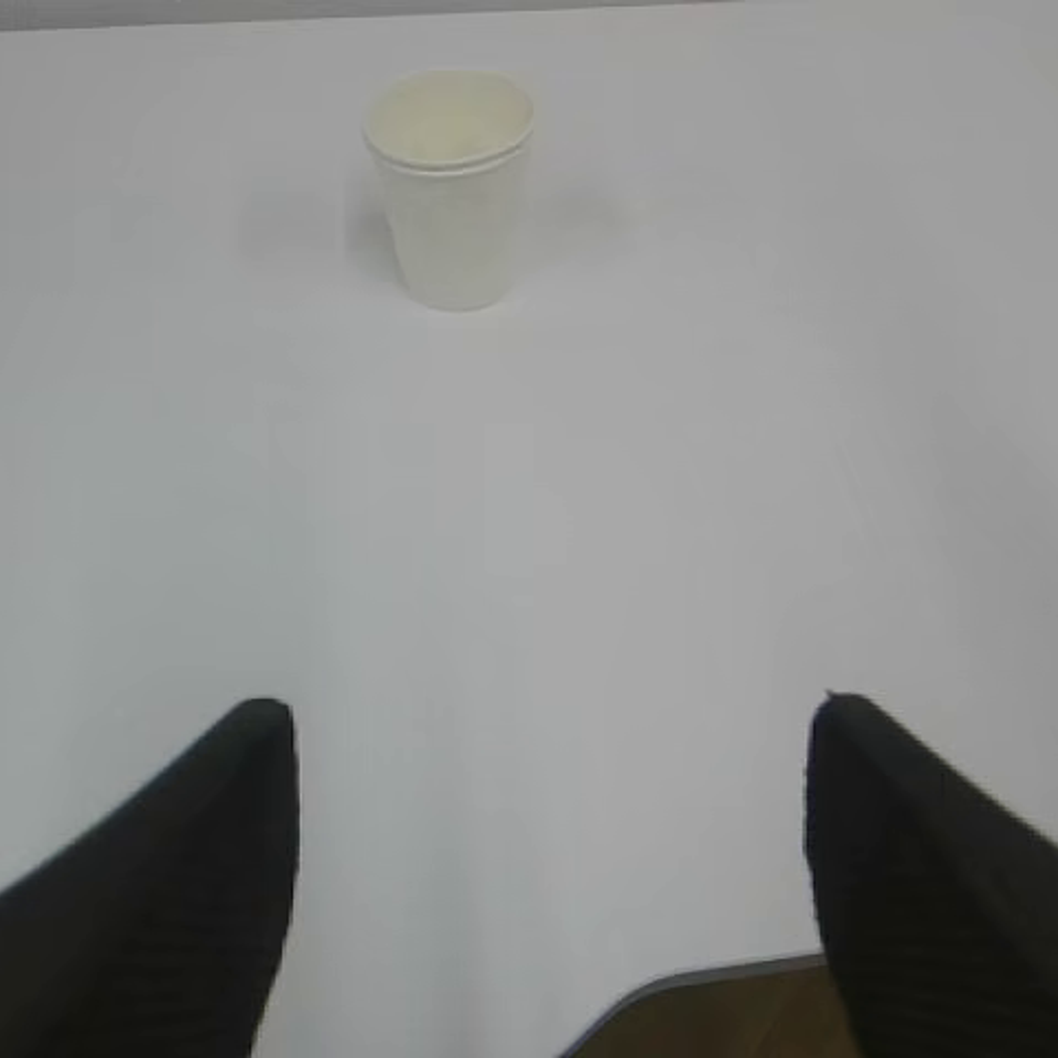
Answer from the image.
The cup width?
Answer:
5.8 centimeters
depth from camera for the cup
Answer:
49.4 centimeters
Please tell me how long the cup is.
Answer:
10.4 centimeters
